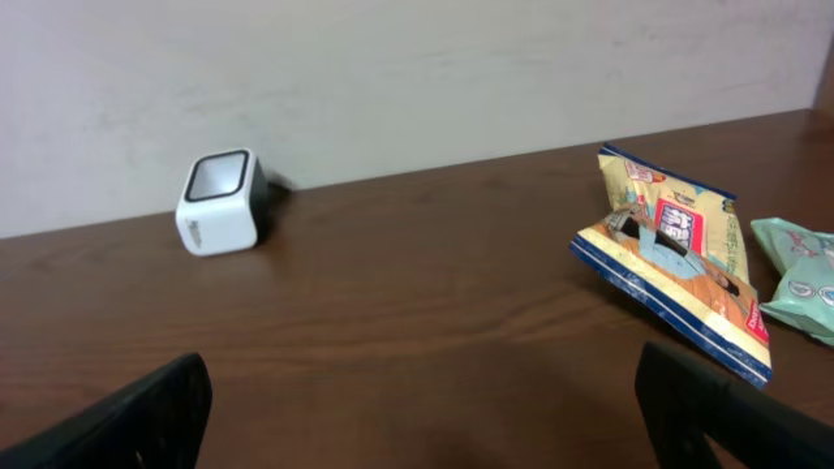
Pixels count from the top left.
Measured sideways from the fingers, the position of the green packet is 0.274 metres to the right.
In the gripper's forward direction, the gap from the tips to the green packet measures 0.199 metres.
